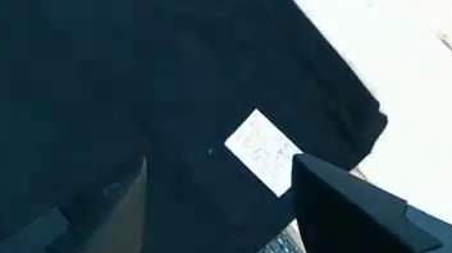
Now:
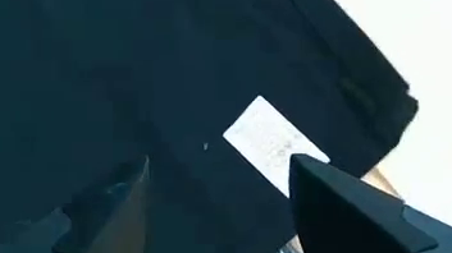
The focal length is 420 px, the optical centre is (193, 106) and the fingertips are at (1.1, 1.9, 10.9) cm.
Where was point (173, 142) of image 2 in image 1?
[180, 148]
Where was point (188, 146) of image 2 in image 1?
[193, 150]
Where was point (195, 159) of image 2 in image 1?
[199, 162]
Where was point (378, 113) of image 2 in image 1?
[355, 126]
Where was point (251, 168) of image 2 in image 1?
[248, 172]
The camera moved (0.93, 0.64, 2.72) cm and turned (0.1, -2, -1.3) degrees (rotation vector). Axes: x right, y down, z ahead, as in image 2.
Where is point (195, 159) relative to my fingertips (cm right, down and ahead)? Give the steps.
In image 1: (199, 162)
Lens distortion: small
With the camera's turn undone = (199, 162) rotated by (-0.1, 2, 1.3) degrees = (212, 163)
Disparity in x = 212 - 195 = 17 px
Pixels from centre = 212 - 193 = 19 px
Depth = (focal length × move right - pixels from centre × move ahead) / disparity = (420 × 0.93 - 19 × 2.72) / 17 = (390.6 - 51.68) / 17 = 338.92 / 17 = 19.9 cm
Right of the camera = (x - centre x) × depth / focal length = (195 - 193) × 19.9 / 420 = 0.1 cm
Down from the camera = (y - centre y) × depth / focal length = (159 - 106) × 19.9 / 420 = 2.5 cm
From the fingertips = (right, down, depth) - fingertips = (0.1, 2.5, 19.9) - (1.1, 1.9, 10.9) = (-1.0, 0.6, 9.0) cm
Between the fingers? no
